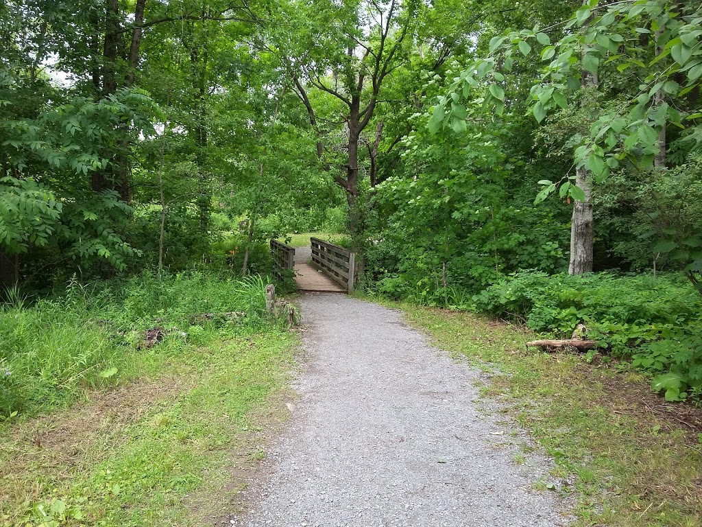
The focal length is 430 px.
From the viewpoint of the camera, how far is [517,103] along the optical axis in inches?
368

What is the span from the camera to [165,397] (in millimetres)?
4062

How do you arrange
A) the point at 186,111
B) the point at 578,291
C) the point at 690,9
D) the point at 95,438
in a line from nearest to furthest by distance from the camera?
the point at 690,9, the point at 95,438, the point at 578,291, the point at 186,111

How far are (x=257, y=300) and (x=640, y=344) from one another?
522 cm

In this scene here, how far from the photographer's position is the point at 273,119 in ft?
31.2

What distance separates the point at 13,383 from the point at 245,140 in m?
7.01

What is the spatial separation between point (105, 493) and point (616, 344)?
5.05m

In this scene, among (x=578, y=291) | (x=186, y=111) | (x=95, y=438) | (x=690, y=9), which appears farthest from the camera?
(x=186, y=111)

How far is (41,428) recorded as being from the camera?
3377 mm

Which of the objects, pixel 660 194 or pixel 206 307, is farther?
pixel 206 307

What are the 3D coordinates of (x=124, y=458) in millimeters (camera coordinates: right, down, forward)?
(-1583, 1363, 3010)

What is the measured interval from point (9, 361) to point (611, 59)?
5.34m

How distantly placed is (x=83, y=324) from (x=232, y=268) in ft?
15.9

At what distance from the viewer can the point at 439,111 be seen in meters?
2.20

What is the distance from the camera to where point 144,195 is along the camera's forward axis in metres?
8.60

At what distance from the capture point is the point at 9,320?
4863 mm

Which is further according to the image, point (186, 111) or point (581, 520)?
point (186, 111)

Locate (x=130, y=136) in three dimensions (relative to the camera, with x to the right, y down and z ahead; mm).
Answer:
(-3647, -2104, 7129)

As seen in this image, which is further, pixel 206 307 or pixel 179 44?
pixel 179 44

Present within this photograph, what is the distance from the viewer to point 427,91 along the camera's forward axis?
37.7 feet

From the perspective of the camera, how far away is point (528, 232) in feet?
26.6

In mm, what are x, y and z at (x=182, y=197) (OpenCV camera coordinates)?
(-3251, -1264, 8320)

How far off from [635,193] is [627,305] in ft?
4.33
